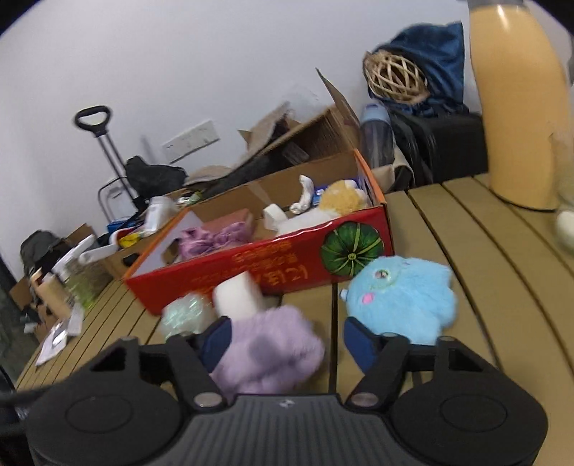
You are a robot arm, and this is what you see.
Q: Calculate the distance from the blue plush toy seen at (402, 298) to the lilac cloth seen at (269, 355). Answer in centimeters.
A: 9.8 cm
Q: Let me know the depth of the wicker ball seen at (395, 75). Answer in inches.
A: 23.1 in
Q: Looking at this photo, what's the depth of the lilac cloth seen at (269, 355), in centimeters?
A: 17.1 cm
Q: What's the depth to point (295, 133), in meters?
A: 0.466 m
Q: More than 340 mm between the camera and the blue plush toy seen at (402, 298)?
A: No
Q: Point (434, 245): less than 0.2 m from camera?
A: No
